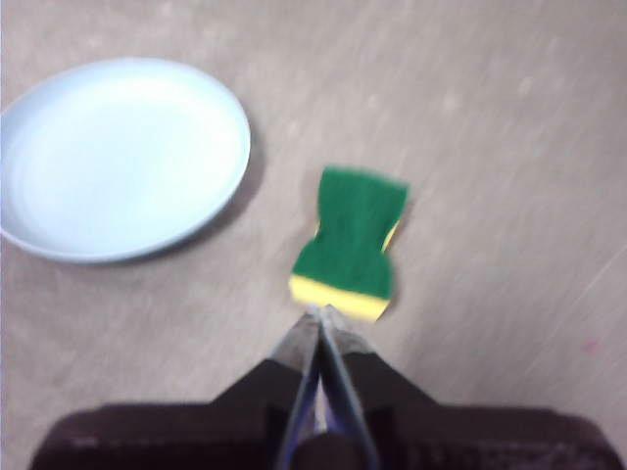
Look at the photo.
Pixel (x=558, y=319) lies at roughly 0.32 m from the camera.
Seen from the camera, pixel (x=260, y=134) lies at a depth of 0.40 m.
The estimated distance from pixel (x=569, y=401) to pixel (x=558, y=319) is 0.06 m.
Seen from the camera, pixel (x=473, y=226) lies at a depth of 0.36 m.
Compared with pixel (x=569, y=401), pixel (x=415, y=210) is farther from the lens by 0.08 m.
